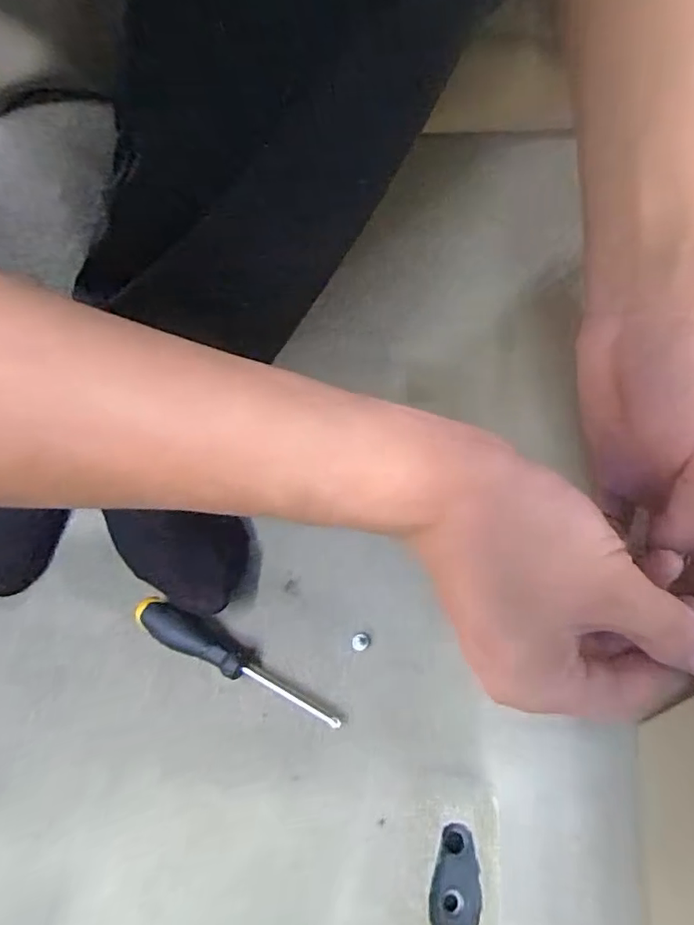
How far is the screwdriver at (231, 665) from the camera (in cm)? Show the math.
Edges: (134, 612), (344, 718)
Physical size across the view ≈ 15.7 cm
Apparent size = √((344 - 134)² + (718 - 612)²) = 235 px
Focal length ≈ 530 px
Distance = focal length · physical size / apparent size = 530 · 15.7 / 235 = 35.4 cm
